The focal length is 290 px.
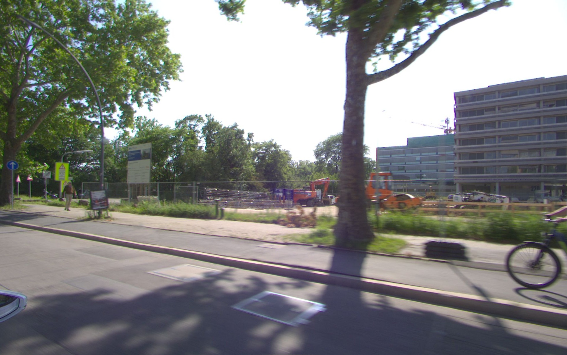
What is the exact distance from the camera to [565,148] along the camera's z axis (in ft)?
217

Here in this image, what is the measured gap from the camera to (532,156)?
7348 centimetres

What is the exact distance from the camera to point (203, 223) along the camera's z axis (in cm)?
1293

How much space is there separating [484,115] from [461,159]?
11.7 meters

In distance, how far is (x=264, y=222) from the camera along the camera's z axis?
13.1 meters

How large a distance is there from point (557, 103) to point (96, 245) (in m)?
92.3

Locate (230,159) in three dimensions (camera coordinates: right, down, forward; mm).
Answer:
(-6784, -2941, 36930)

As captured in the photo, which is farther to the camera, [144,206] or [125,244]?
[144,206]

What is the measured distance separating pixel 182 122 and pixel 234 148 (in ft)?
27.9

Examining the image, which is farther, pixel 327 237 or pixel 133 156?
pixel 133 156

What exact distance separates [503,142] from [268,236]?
8447 centimetres

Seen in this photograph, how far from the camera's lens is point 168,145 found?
37.7 meters

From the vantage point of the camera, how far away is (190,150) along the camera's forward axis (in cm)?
3488

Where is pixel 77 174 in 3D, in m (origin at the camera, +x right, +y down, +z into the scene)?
(-34.64, -1.36, 48.74)

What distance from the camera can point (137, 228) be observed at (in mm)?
11557

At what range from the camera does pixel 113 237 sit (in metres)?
9.55

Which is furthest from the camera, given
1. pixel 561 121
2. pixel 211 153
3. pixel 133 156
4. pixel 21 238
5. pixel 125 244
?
pixel 561 121

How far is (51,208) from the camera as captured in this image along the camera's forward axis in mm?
21624

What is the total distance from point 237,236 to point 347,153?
169 inches

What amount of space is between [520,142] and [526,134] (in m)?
6.30

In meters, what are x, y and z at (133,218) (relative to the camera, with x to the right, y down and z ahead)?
(-7.97, 1.79, 15.36)

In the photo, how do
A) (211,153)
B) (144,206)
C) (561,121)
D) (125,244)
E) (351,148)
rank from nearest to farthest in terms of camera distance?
(351,148)
(125,244)
(144,206)
(211,153)
(561,121)

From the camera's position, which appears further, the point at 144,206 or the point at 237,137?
the point at 237,137
